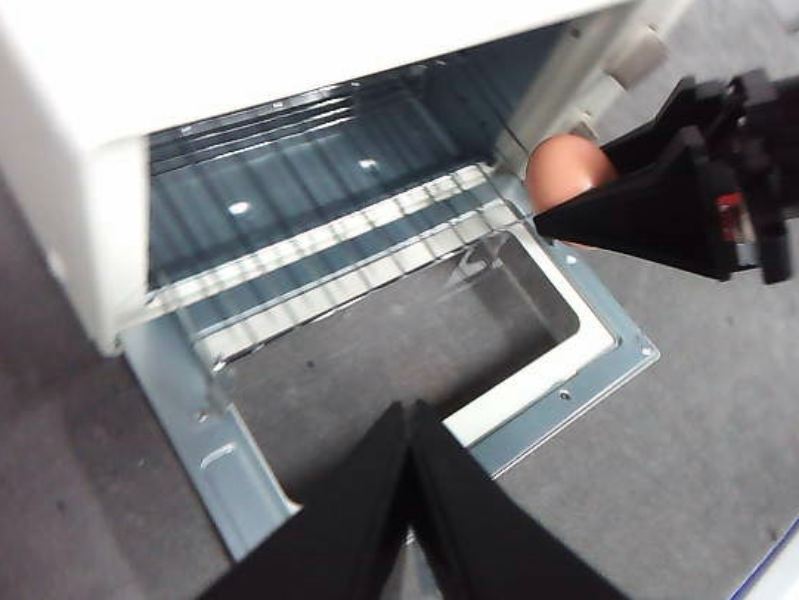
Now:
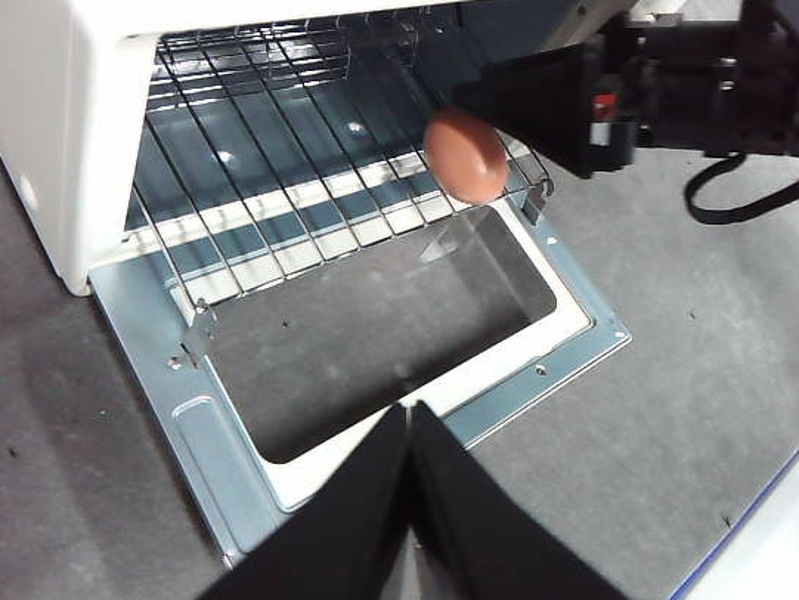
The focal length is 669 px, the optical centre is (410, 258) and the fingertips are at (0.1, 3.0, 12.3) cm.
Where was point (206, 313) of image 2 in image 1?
[225, 369]
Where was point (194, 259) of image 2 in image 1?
[216, 312]
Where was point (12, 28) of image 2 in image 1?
[22, 128]
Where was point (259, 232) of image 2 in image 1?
[277, 280]
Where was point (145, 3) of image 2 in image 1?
[124, 108]
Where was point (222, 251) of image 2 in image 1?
[242, 302]
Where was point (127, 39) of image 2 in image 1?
[111, 142]
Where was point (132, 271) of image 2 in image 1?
[158, 329]
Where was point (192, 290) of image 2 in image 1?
[215, 343]
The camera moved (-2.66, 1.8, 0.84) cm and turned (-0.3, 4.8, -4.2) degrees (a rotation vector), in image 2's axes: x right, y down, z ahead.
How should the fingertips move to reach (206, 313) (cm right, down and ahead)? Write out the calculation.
In image 1: (225, 369)
Lens distortion: small
Without the rotation = (225, 369) rotated by (0.3, -4.8, 4.2) degrees = (155, 352)
Disparity in x = 155 - 206 = -51 px
Pixels from centre = 155 - 410 = -255 px
Depth = (focal length * move right - pixels from centre * move ahead) / disparity = (669 * (-2.66) - (-255) * 0.84) / (-51) = (-1779.54 - (-214.2)) / (-51) = -1565.34 / (-51) = 30.7 cm
Right of the camera = (x - centre x) * depth / focal length = (206 - 410) * 30.7 / 669 = -9.4 cm
Down from the camera = (y - centre y) * depth / focal length = (313 - 258) * 30.7 / 669 = 2.5 cm
From the fingertips = (right, down, depth) - fingertips = (-9.4, 2.5, 30.7) - (0.1, 3.0, 12.3) = (-9.5, -0.5, 18.4) cm
Is that point where the fingertips would close? no
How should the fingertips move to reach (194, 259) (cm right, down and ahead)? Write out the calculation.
In image 1: (216, 312)
Lens distortion: small
Without the rotation = (216, 312) rotated by (0.3, -4.8, 4.2) degrees = (150, 293)
Disparity in x = 150 - 194 = -44 px
Pixels from centre = 150 - 410 = -260 px
Depth = (focal length * move right - pixels from centre * move ahead) / disparity = (669 * (-2.66) - (-260) * 0.84) / (-44) = (-1779.54 - (-218.4)) / (-44) = -1561.14 / (-44) = 35.5 cm
Right of the camera = (x - centre x) * depth / focal length = (194 - 410) * 35.5 / 669 = -11.5 cm
Down from the camera = (y - centre y) * depth / focal length = (259 - 258) * 35.5 / 669 = 0.1 cm
From the fingertips = (right, down, depth) - fingertips = (-11.5, 0.1, 35.5) - (0.1, 3.0, 12.3) = (-11.6, -2.9, 23.2) cm
Is that point where the fingertips would close? no
